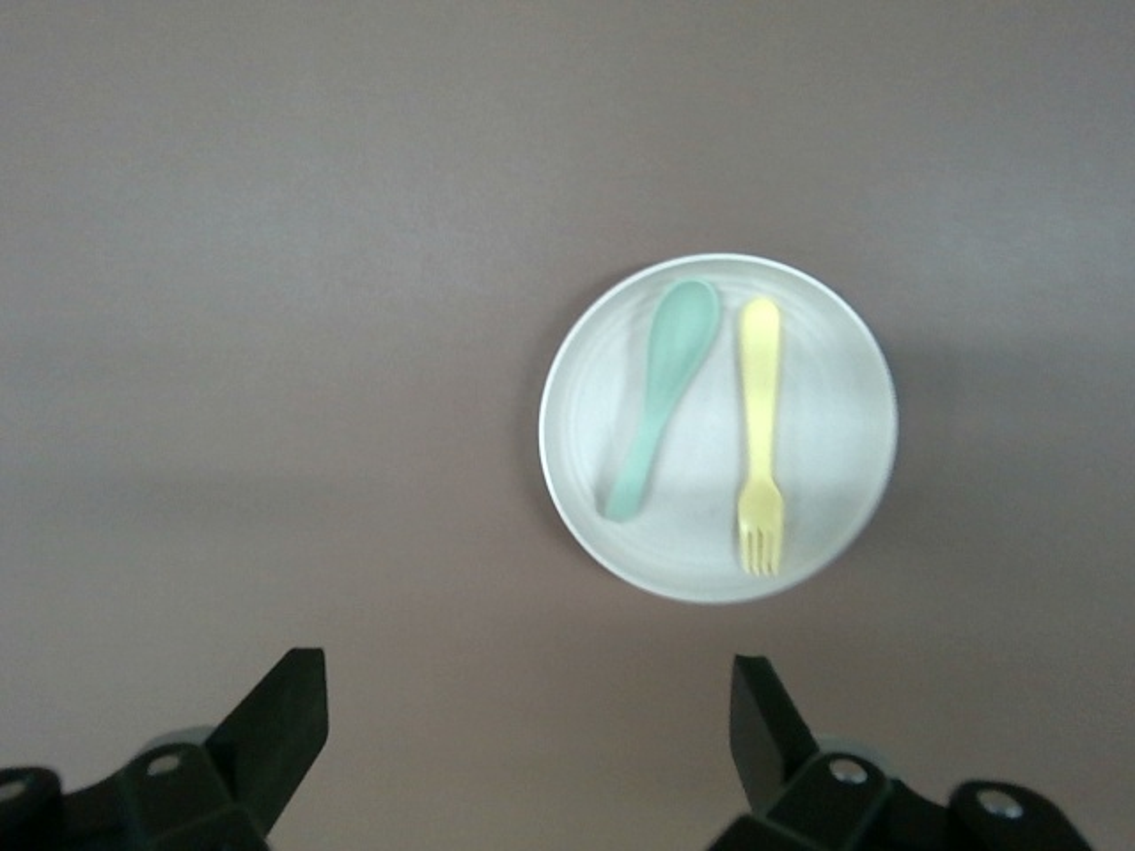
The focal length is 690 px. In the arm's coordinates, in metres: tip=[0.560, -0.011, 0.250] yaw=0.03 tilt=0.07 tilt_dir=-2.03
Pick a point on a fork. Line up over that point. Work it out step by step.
Fork: pixel (758, 504)
Spot straight below the gripper: (569, 475)
Offset right in the image ≈ 0.111 m
Offset up in the image ≈ -0.019 m
Image right, in the arm's axes = (cos(yaw), sin(yaw)) = (cos(0.03), sin(0.03)) = (1.000, 0.030)
Image up, in the arm's axes = (-sin(yaw), cos(yaw)) = (-0.030, 1.000)
Move = offset right × image right + offset up × image up = 0.111 × (1.000, 0.030) + (-0.019) × (-0.030, 1.000) = (0.112, -0.016) m
New position = tip + move = (0.560, -0.011) + (0.112, -0.016) = (0.672, -0.027) m
Length of the move = √(0.112² + (-0.016)²) = 0.113 m
Lined up before the move (within 0.02 m)? 0.113 ≥ 0.02, so no
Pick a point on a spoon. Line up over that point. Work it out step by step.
Spoon: pixel (687, 314)
Spot straight below the gripper: (569, 475)
Offset right in the image ≈ 0.069 m
Offset up in the image ≈ 0.092 m
Image right, in the arm's axes = (cos(yaw), sin(yaw)) = (cos(0.03), sin(0.03)) = (1.000, 0.030)
Image up, in the arm's axes = (-sin(yaw), cos(yaw)) = (-0.030, 1.000)
Move = offset right × image right + offset up × image up = 0.069 × (1.000, 0.030) + 0.092 × (-0.030, 1.000) = (0.066, 0.094) m
New position = tip + move = (0.560, -0.011) + (0.066, 0.094) = (0.626, 0.083) m
Length of the move = √(0.066² + 0.094²) = 0.115 m
Lined up before the move (within 0.02 m)? 0.115 ≥ 0.02, so no
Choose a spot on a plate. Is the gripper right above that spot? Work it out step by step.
Plate: pixel (837, 412)
Spot straight below the gripper: (569, 475)
Offset right in the image ≈ 0.157 m
Offset up in the image ≈ 0.034 m
Image right, in the arm's axes = (cos(yaw), sin(yaw)) = (cos(0.03), sin(0.03)) = (1.000, 0.030)
Image up, in the arm's axes = (-sin(yaw), cos(yaw)) = (-0.030, 1.000)
Move = offset right × image right + offset up × image up = 0.157 × (1.000, 0.030) + 0.034 × (-0.030, 1.000) = (0.156, 0.039) m
New position = tip + move = (0.560, -0.011) + (0.156, 0.039) = (0.716, 0.028) m
Length of the move = √(0.156² + 0.039²) = 0.161 m
Lined up (within 0.02 m)? 0.161 ≥ 0.02, so no
